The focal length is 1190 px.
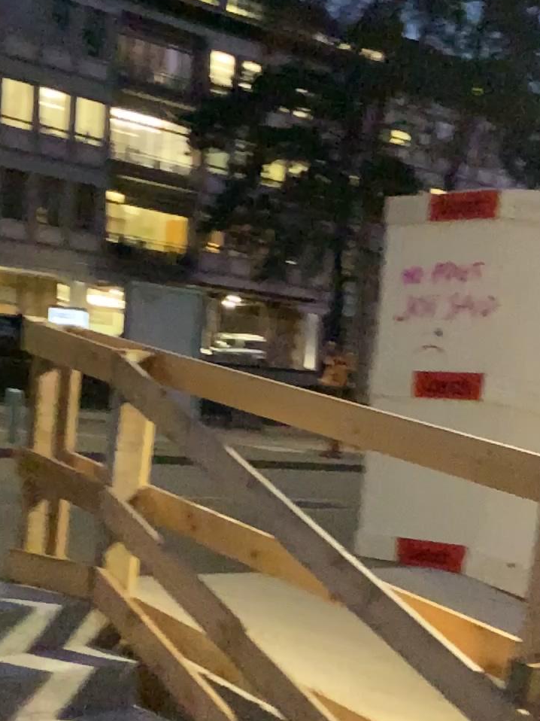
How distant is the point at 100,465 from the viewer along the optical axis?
15.1 ft

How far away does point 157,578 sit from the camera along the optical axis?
4242 millimetres

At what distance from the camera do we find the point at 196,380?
4252 mm

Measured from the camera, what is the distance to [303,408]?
3.79m

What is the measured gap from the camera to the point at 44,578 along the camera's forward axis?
4615 mm

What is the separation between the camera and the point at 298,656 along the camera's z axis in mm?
3762

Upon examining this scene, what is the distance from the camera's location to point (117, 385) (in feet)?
14.3

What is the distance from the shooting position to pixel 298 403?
3.84 metres

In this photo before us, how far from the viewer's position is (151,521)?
430 centimetres
